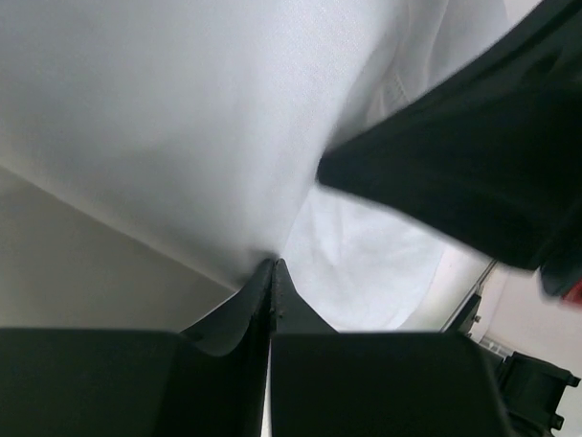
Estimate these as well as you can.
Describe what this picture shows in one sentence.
A close-up from a gripper's camera shows pale, softly folded fabric, with the dark gripper fingers at the bottom, a blurry dark pointed shape at the upper right and some black equipment at the lower right.
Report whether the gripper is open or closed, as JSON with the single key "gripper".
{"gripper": "closed"}
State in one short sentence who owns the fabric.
I can't tell who owns it from the photo.
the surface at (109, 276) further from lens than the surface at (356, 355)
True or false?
True
